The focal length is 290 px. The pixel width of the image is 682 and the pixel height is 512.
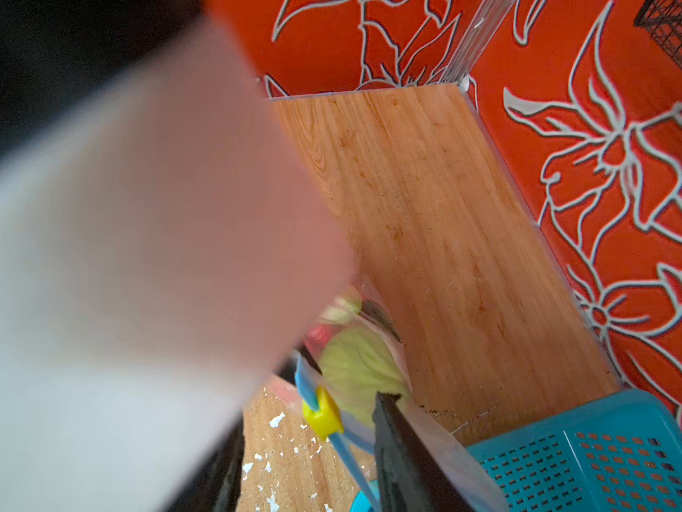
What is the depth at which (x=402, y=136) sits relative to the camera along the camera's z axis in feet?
1.802

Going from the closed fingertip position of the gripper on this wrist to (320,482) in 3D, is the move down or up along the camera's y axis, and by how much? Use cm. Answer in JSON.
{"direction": "down", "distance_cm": 19.6}

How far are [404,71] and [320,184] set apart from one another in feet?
1.139

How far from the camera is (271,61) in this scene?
50.9cm

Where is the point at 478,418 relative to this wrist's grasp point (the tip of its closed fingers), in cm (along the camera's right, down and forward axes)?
(18.8, 14.9, 30.6)

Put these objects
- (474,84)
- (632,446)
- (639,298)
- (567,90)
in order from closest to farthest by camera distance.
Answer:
(632,446)
(639,298)
(567,90)
(474,84)

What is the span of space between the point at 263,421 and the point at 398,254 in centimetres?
28.8

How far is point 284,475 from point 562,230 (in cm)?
55.2

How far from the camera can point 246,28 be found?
446 millimetres

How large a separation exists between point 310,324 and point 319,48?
59.1cm

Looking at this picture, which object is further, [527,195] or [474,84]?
[474,84]

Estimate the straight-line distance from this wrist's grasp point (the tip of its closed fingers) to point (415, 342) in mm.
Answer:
348

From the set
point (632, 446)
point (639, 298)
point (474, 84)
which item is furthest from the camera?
point (474, 84)

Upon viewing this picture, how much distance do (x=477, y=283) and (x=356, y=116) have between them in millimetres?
347

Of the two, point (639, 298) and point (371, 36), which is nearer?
point (639, 298)

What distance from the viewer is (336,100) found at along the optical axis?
0.551 metres

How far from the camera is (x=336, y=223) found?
0.458 metres

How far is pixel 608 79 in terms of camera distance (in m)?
0.434

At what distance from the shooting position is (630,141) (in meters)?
0.426

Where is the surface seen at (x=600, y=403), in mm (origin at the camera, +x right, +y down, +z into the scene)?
(260, 140, 327)

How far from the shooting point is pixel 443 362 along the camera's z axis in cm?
41.7

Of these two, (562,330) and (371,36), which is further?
(371,36)

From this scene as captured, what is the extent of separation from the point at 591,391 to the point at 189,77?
1.927 feet

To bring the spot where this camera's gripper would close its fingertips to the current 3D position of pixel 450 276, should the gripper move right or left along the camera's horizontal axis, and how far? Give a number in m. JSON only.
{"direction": "right", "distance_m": 0.178}

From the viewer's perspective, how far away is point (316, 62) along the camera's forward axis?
1.771ft

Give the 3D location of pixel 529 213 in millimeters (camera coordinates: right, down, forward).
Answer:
(334, -74, 556)

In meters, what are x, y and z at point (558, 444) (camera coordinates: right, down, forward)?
(0.275, 0.225, 0.408)
